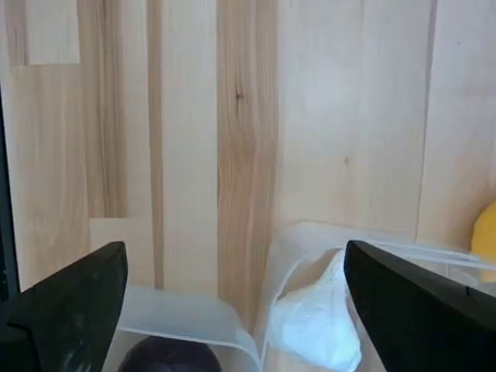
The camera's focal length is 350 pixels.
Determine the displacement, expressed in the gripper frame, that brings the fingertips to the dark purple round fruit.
left: 1.2 in, down: 4.4 in, forward: 2.5 in
